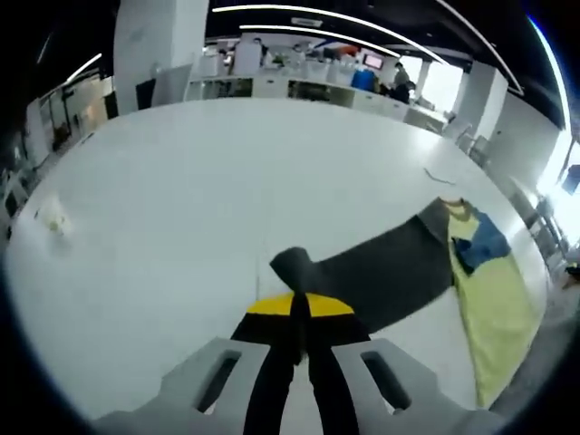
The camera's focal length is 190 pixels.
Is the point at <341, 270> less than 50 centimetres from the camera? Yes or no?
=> Yes
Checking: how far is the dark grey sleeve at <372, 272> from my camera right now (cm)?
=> 22.2 centimetres
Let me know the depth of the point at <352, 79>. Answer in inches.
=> 74.7 inches
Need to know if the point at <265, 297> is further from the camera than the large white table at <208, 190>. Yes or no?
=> No
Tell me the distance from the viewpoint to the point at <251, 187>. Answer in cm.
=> 30.9 centimetres
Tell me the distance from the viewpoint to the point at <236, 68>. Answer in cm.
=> 162.5 centimetres
